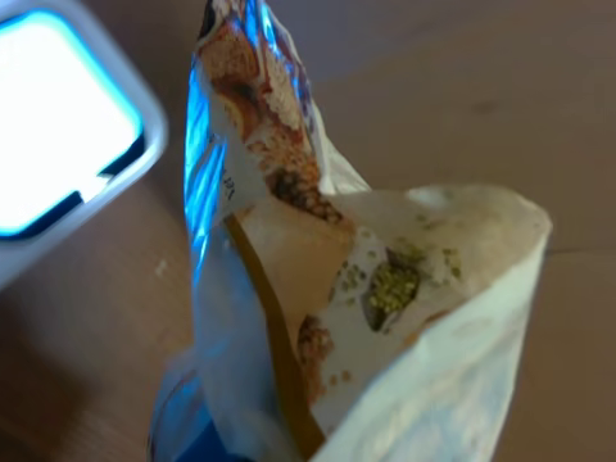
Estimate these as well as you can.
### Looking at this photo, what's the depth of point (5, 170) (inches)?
6.4in

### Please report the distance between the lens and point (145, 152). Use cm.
19.8cm

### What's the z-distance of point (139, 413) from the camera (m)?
0.260m

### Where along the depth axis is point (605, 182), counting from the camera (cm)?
19.2cm

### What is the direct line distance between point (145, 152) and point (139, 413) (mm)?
162mm

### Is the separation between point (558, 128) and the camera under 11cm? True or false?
false

